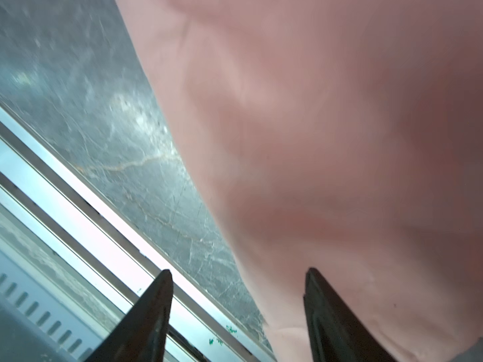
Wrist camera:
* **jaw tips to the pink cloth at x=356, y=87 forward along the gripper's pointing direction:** 8 cm
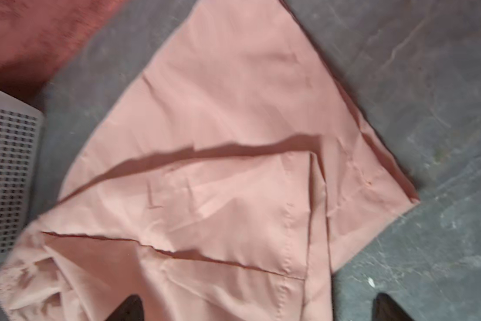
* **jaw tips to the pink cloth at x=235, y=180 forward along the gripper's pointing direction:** 17 cm
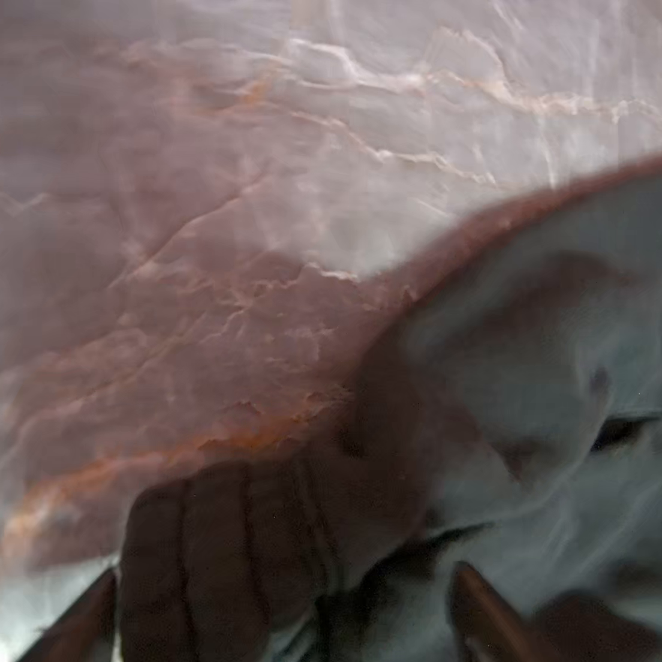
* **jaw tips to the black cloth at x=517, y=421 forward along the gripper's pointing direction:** 4 cm
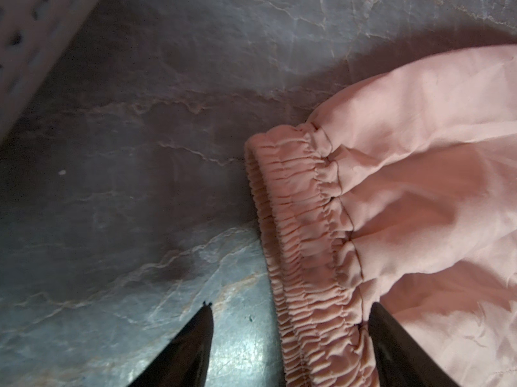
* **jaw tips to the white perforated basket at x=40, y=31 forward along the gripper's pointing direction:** 4 cm
